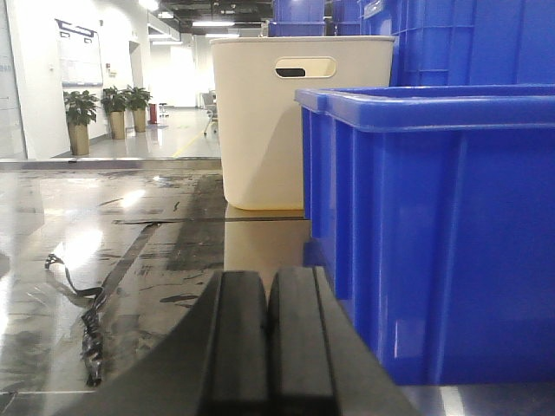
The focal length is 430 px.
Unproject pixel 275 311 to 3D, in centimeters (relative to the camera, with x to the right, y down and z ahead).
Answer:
(0.2, 2.6, 9.0)

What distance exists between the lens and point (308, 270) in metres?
0.11

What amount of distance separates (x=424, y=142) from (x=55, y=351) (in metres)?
0.28

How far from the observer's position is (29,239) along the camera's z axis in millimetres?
525

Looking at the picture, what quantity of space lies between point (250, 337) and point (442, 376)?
203 millimetres

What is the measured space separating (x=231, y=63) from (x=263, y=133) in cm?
9.9

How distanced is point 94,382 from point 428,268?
8.40 inches

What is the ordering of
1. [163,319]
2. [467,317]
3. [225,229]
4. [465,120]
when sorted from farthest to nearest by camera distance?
[225,229] > [163,319] > [467,317] > [465,120]

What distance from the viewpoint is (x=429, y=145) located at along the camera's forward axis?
0.693 feet

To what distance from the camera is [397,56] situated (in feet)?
2.00

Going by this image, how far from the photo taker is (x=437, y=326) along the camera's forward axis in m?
0.23

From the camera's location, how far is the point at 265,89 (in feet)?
1.82

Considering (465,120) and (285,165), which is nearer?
(465,120)

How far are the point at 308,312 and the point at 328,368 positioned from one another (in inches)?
0.67

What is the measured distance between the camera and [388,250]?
228 millimetres

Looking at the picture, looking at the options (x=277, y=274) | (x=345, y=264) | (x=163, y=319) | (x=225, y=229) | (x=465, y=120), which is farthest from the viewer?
(x=225, y=229)

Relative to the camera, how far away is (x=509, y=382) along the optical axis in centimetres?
24.3

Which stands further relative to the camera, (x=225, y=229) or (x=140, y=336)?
(x=225, y=229)

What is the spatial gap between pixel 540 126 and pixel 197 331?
187 millimetres

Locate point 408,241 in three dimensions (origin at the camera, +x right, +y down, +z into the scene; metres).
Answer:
(0.074, 0.027, 0.226)

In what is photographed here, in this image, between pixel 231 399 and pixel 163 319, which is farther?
pixel 163 319

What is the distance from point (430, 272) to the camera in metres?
0.23

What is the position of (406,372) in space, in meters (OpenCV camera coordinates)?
(0.079, 0.103, 0.243)
